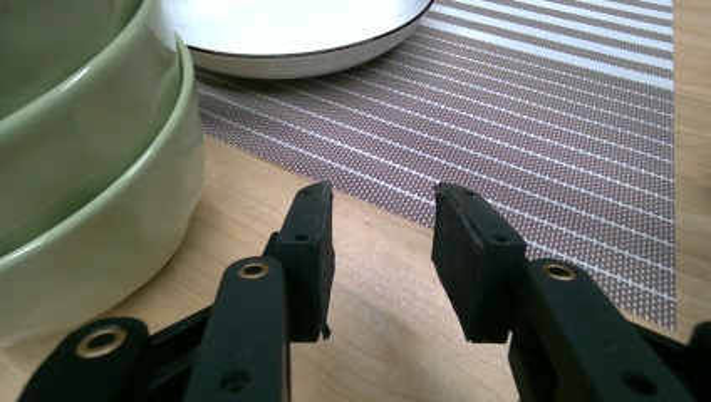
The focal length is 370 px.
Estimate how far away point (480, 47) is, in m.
0.231
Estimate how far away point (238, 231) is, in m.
0.149
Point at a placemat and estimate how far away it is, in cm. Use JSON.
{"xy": [513, 106], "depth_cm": 19.7}
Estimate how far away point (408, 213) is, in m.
0.155
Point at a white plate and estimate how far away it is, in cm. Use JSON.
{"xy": [252, 37], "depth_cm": 22.4}
